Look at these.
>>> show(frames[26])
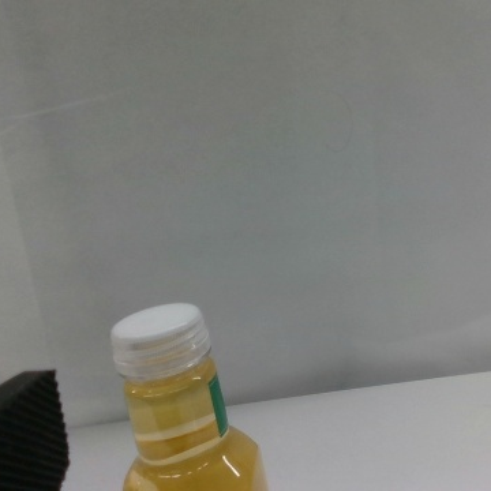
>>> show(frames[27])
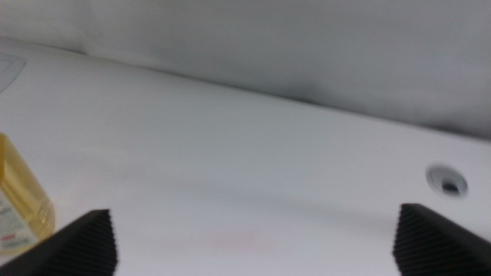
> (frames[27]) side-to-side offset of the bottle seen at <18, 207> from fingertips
20.6 centimeters left
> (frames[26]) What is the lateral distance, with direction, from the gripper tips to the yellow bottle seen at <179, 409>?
5.3 centimeters left
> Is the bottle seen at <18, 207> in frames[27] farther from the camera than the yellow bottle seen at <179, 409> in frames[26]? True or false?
true
